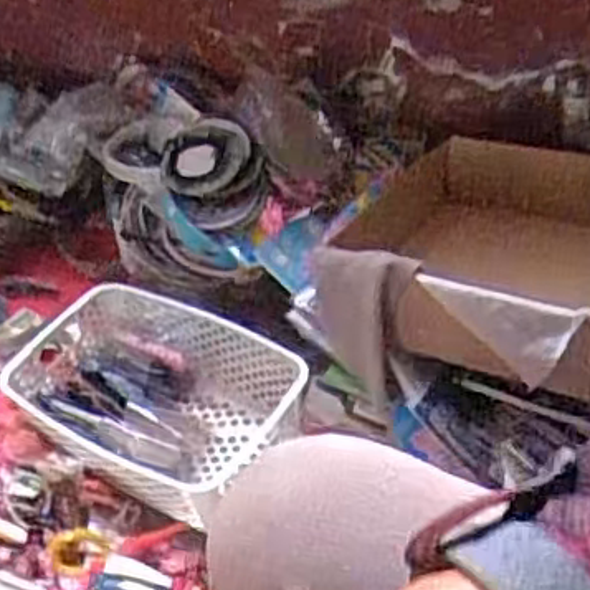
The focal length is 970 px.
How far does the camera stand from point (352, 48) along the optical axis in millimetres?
1357

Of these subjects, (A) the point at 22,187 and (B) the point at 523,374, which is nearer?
(B) the point at 523,374

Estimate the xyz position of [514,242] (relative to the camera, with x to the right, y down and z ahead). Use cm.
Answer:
(25.3, -6.2, 116.2)

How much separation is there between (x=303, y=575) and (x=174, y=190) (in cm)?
70.0

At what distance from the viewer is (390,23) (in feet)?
4.33

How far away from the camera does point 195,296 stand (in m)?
1.12

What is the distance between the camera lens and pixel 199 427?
106.1cm

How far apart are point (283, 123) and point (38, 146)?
32.9 cm

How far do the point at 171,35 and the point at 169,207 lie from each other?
1.364 feet

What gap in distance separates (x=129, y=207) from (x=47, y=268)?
16.5 centimetres

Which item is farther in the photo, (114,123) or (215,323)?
(114,123)

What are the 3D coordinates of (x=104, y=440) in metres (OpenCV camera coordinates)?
(-0.198, 0.151, 0.998)

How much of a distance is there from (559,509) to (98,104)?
1058mm

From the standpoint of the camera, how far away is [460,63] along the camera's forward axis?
130.5 cm

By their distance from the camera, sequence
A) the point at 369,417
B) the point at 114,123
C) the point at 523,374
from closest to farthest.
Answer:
the point at 523,374
the point at 369,417
the point at 114,123

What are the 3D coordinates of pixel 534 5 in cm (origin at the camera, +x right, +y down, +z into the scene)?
(29.0, -35.3, 121.7)

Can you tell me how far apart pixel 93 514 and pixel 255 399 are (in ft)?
0.71

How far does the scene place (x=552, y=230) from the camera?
3.779 ft

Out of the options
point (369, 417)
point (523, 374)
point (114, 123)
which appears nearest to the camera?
point (523, 374)

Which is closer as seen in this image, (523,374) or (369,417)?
(523,374)

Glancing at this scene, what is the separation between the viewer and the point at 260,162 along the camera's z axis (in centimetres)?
110.5

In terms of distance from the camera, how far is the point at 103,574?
36.23 inches

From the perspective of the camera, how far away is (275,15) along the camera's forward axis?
1.32 metres
